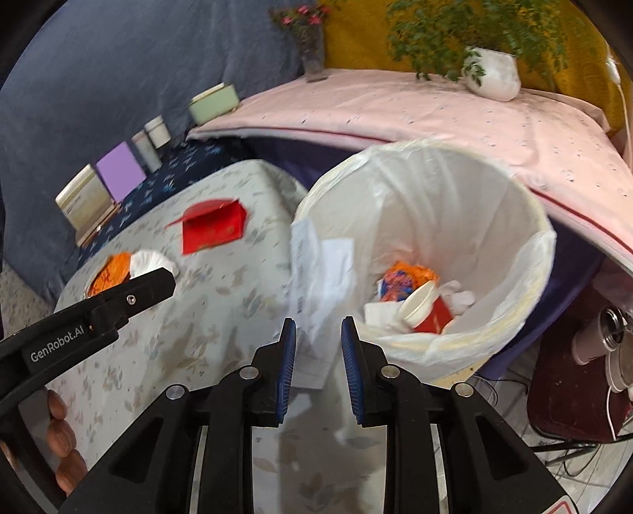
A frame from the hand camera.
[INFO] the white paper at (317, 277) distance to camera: 6.4 inches
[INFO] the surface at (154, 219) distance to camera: 15.3 inches
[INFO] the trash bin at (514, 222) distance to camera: 7.7 inches
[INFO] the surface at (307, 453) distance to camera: 4.6 inches
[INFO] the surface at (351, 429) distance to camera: 4.8 inches
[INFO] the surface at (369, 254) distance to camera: 14.5 inches
